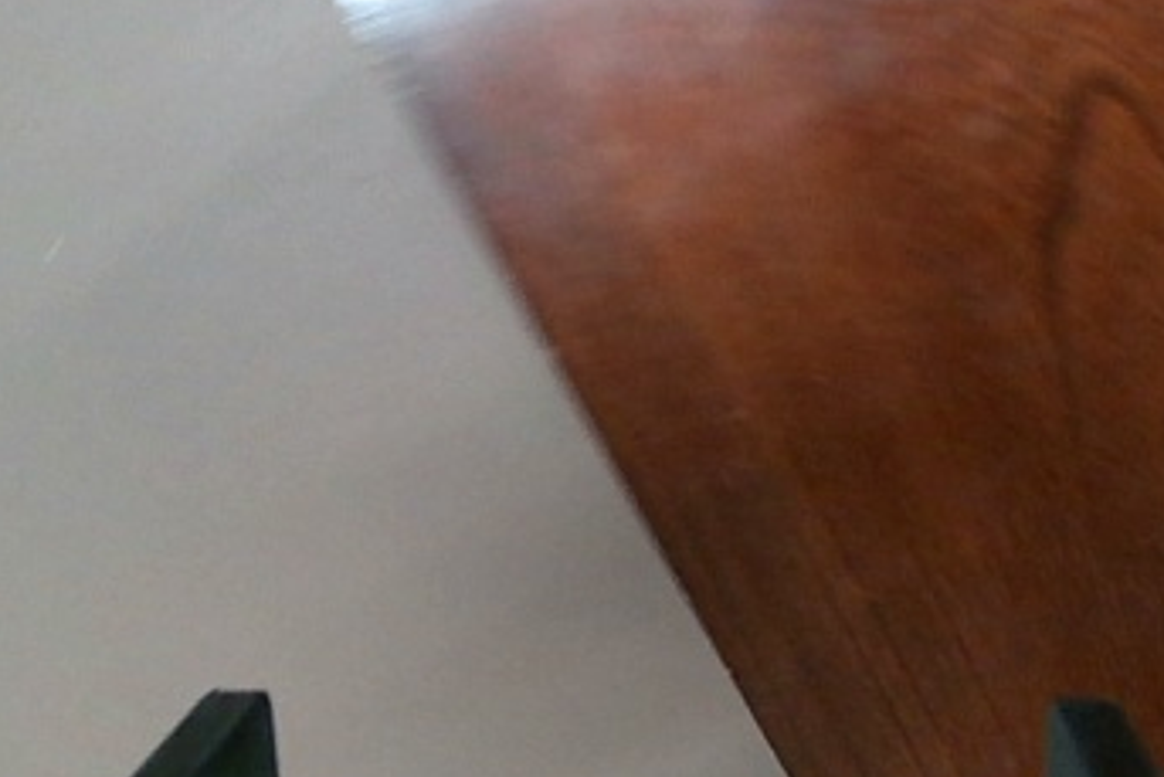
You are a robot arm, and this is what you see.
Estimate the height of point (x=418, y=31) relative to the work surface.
About 20.6 cm.

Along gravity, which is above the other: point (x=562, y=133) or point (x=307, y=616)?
Point (x=562, y=133).

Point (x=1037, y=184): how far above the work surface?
About 20.6 cm.

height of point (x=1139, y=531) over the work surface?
About 20.5 cm.

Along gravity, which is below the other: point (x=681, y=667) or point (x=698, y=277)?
Point (x=681, y=667).

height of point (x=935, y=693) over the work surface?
About 20.5 cm.

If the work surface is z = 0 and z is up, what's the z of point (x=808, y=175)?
About 20.6 cm.

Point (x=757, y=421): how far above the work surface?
About 20.6 cm.

